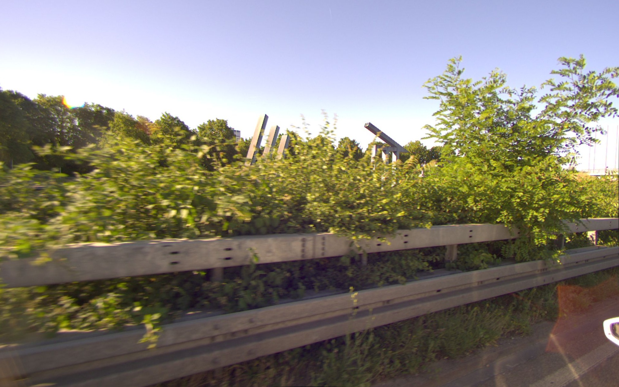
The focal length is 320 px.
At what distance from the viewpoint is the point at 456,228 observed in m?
3.36

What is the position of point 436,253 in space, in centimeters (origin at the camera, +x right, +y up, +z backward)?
(140, -62, -356)

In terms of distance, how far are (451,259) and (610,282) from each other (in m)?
3.27

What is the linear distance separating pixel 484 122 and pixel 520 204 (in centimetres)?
102

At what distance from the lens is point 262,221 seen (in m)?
2.35

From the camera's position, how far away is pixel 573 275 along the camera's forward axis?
4906 millimetres

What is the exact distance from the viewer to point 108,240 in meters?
2.33

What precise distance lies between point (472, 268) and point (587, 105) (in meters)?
2.15

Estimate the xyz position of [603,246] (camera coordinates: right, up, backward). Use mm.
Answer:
(4602, -769, -5010)

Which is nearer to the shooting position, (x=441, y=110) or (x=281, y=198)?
(x=281, y=198)

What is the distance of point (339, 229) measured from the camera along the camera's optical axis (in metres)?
2.64

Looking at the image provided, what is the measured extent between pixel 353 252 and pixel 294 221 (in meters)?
0.55

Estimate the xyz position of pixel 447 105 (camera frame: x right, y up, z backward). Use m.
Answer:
(1.89, 1.21, -4.41)

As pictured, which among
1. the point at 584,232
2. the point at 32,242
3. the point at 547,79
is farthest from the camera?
the point at 584,232

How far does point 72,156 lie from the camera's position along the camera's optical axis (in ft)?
6.97

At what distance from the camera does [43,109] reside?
70.6 metres

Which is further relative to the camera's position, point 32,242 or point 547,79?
point 547,79

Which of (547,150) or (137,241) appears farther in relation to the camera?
(547,150)

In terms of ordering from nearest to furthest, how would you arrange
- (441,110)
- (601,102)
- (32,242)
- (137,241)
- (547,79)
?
(137,241) < (32,242) < (547,79) < (601,102) < (441,110)

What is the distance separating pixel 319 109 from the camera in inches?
111

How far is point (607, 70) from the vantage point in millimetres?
3377

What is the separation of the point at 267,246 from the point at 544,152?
366 centimetres

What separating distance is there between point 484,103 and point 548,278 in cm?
228
